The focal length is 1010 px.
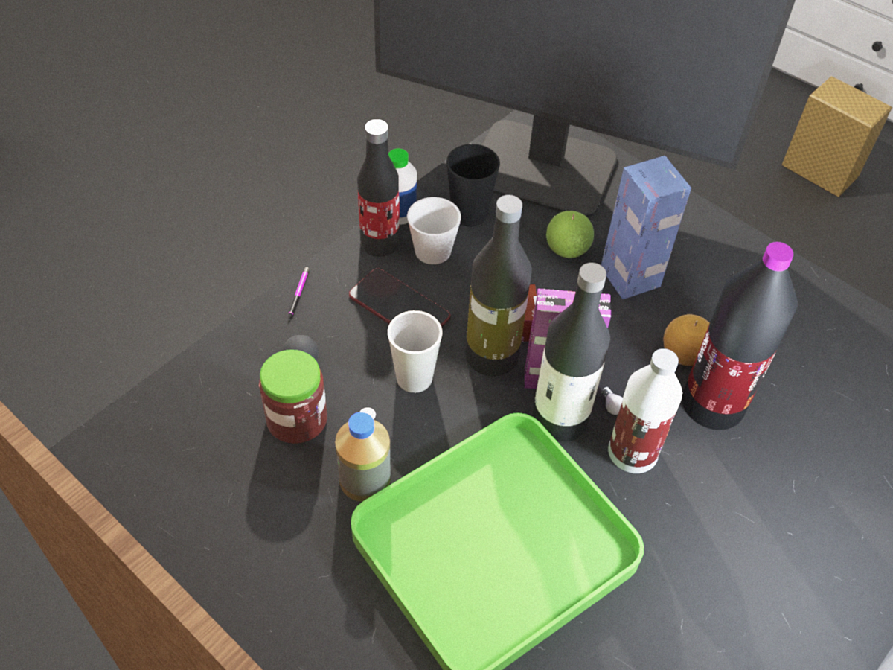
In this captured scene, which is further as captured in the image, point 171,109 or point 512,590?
point 171,109

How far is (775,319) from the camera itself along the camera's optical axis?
3.875 ft

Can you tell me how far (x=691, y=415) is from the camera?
1373 millimetres

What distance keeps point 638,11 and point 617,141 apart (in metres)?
1.457

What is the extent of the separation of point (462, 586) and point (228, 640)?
0.440 metres

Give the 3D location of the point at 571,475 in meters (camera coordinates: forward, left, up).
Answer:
(1.310, -0.163, -0.183)

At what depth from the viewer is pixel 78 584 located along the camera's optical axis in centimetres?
135.3

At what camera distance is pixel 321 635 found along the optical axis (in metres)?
1.176

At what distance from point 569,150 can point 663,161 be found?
0.321 meters

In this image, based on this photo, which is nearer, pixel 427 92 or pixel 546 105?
pixel 546 105

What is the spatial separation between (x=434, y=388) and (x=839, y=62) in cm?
205.8

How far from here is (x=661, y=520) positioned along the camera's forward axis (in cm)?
128.1

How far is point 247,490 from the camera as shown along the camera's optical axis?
50.72 inches

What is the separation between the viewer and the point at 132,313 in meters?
2.390

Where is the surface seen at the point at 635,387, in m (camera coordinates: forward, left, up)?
(1.212, -0.228, -0.063)

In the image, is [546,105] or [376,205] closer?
[376,205]

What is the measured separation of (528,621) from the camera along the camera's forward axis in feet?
3.910
